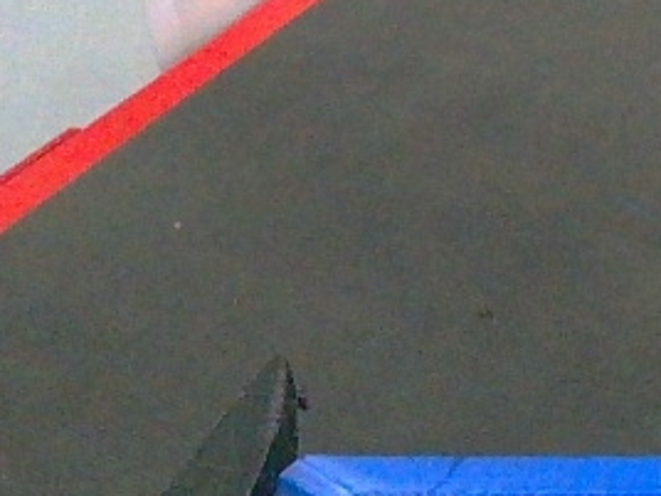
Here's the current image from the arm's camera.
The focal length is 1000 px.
- pixel (516,97) distance from viewpoint: 0.60 m
- pixel (593,1) observed depth: 0.69 m
- distant one of pixel (178,272), pixel (65,186): pixel (65,186)
